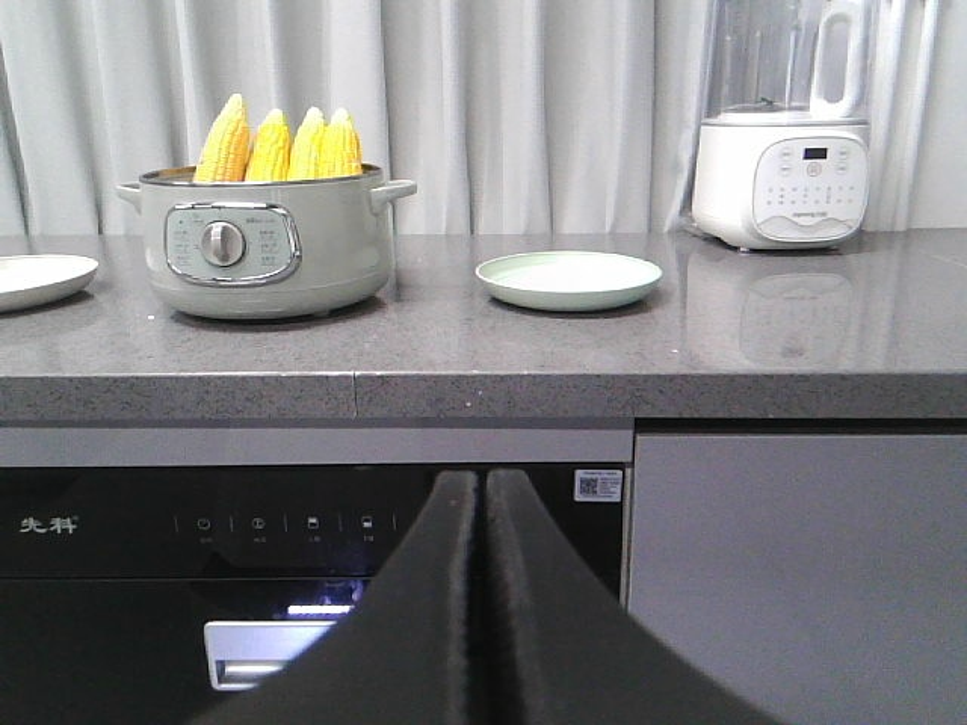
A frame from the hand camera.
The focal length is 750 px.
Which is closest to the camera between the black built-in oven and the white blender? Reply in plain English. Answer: Pretty sure it's the black built-in oven.
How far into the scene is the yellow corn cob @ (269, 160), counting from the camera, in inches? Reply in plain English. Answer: Roughly 32.4 in from the viewpoint.
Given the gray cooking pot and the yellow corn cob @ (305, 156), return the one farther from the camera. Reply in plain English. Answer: Looks like the yellow corn cob.
